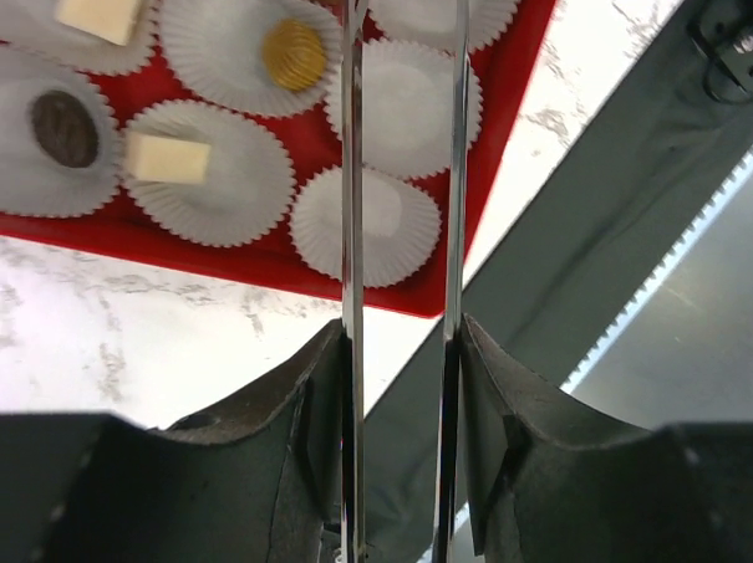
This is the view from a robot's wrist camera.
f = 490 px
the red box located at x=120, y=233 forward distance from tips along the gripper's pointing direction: 0.08 m.
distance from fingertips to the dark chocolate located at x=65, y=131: 0.19 m.
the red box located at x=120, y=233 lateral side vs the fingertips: Left.
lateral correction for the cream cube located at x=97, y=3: Left.
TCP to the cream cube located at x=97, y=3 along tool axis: 0.14 m.
